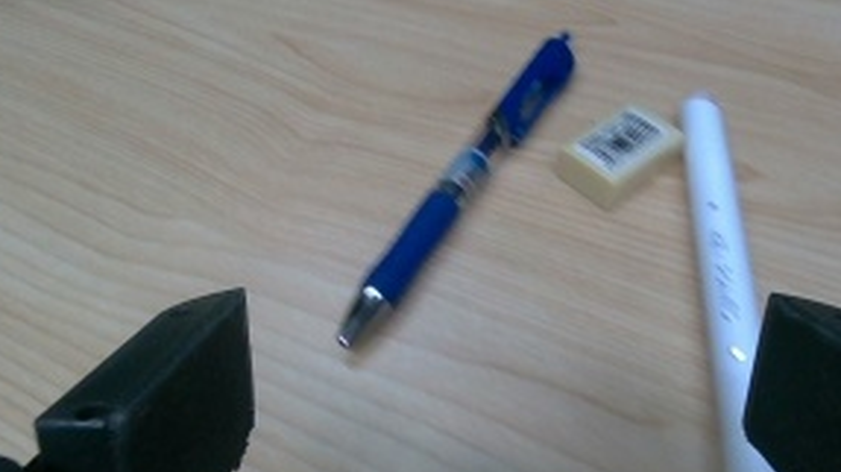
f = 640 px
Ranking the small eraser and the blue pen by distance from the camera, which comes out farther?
The blue pen is farther.
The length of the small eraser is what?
I'd guess 1.3 inches.
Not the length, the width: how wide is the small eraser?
It measures about 0.8 inches.
